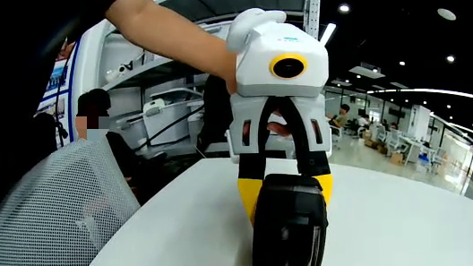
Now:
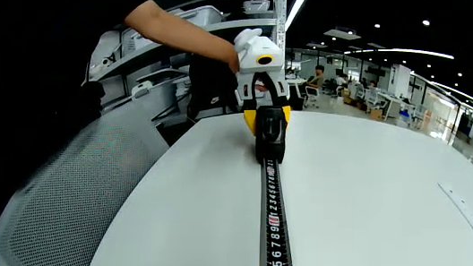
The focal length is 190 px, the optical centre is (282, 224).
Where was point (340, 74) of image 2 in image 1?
[363, 115]
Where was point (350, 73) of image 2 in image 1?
[372, 114]
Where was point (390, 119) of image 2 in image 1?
[410, 164]
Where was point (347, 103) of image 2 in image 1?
[367, 145]
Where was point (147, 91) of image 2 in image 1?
[158, 111]
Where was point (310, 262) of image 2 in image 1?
out of view
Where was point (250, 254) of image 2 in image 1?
out of view
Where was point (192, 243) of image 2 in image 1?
out of view
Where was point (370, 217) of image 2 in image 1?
out of view
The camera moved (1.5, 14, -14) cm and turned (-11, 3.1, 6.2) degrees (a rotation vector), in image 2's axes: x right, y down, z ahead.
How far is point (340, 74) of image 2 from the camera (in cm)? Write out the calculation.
Same point in image 1: (363, 115)
Lens distortion: too large to triangulate
Estimated depth ≈ 397.4 cm
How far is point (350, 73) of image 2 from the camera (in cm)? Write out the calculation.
Same point in image 1: (372, 114)
Lens distortion: too large to triangulate
Estimated depth ≈ 388.4 cm
